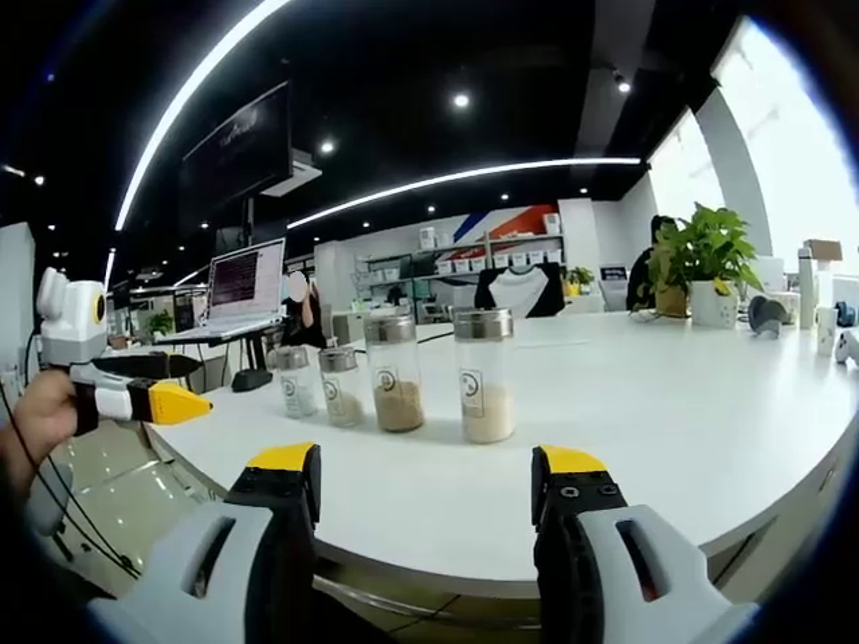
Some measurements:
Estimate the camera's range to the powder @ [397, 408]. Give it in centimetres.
around 28.4 centimetres

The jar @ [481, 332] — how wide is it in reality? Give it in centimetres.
around 4.4 centimetres

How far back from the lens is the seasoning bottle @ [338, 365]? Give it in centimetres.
around 30.8 centimetres

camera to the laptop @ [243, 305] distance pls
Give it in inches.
around 29.8 inches

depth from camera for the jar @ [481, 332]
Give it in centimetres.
around 24.0 centimetres

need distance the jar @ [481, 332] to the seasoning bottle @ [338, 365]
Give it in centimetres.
around 16.5 centimetres

